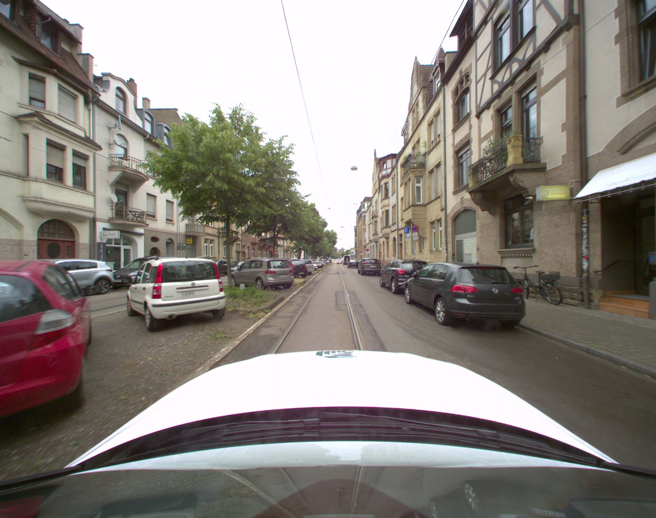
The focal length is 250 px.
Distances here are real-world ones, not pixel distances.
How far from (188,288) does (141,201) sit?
1848 centimetres

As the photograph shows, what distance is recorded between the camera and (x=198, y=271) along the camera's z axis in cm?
665

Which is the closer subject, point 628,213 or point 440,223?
point 628,213

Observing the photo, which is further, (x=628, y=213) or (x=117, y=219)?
(x=117, y=219)

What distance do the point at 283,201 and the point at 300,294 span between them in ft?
12.7

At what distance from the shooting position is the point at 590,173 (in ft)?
21.5

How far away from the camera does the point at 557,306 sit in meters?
6.76

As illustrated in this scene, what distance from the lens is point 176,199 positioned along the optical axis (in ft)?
35.0

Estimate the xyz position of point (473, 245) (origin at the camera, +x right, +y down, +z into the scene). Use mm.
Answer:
(7101, -619, 12382)

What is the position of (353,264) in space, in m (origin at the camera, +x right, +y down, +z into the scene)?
(3.43, 1.22, 40.66)

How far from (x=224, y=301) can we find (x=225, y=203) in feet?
21.2

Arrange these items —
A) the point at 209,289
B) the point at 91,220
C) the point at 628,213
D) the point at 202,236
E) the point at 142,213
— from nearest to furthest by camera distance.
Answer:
the point at 209,289, the point at 628,213, the point at 91,220, the point at 142,213, the point at 202,236

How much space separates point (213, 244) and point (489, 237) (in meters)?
29.4

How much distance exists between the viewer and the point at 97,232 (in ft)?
50.6

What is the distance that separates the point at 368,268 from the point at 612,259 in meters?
16.3

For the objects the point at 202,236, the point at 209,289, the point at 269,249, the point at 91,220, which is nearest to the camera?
the point at 209,289

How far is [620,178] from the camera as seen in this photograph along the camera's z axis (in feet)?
17.9

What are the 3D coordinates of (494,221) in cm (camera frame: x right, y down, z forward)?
(666, -144, 1008)

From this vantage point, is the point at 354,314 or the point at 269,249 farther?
the point at 269,249

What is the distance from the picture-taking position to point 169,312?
5.03m

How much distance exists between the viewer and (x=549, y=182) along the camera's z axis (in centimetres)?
748

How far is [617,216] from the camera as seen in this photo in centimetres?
634

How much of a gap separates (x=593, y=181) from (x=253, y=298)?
9916 mm
